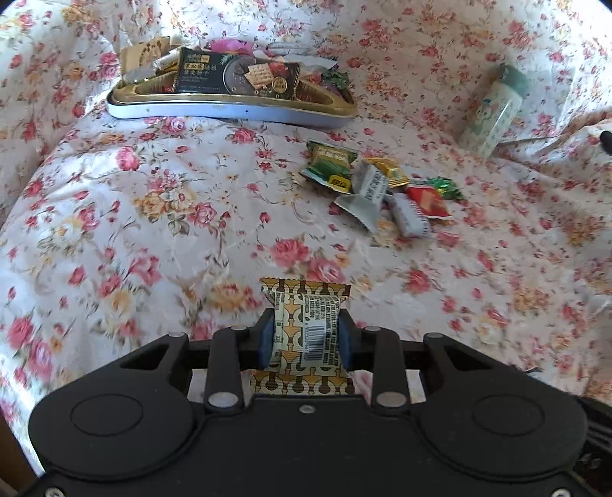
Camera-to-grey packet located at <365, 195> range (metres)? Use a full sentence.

The grey packet located at <365, 195> is at a depth of 0.235 m.

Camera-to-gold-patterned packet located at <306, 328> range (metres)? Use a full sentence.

The gold-patterned packet located at <306, 328> is at a depth of 0.131 m.

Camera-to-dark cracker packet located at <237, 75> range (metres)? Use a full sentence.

The dark cracker packet located at <237, 75> is at a depth of 0.257 m.

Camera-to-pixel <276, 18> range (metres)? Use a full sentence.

Pixel <276, 18> is at a depth of 0.335 m.

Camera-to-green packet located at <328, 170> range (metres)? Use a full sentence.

The green packet located at <328, 170> is at a depth of 0.244 m.

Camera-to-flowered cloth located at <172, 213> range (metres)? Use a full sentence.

The flowered cloth located at <172, 213> is at a depth of 0.201 m.

